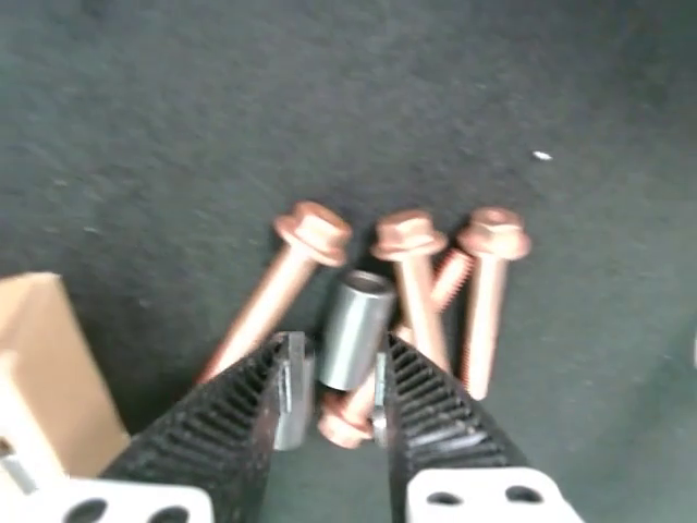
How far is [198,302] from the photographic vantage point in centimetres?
15.9

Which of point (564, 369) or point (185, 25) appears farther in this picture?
point (564, 369)

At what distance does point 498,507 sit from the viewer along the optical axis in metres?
0.07

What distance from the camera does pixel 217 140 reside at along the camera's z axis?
0.14 m

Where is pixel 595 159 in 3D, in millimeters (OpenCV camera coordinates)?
(82, -34, 164)

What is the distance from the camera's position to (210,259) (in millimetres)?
153

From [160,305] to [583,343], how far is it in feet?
0.55

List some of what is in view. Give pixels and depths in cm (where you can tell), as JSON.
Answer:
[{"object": "silver sleeve", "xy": [354, 328], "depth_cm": 15.8}, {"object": "task box", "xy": [44, 361]}]

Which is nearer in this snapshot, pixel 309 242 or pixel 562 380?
pixel 309 242

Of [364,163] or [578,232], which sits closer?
[364,163]

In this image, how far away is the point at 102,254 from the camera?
14.5cm

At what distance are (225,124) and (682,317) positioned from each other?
0.20 metres

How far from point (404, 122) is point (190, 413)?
9.8 centimetres

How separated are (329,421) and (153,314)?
71mm

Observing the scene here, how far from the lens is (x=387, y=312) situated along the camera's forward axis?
0.530ft

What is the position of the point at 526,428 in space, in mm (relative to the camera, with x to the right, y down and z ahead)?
(82, 76, 226)

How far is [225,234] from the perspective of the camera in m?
0.15

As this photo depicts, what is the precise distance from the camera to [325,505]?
8.77 inches
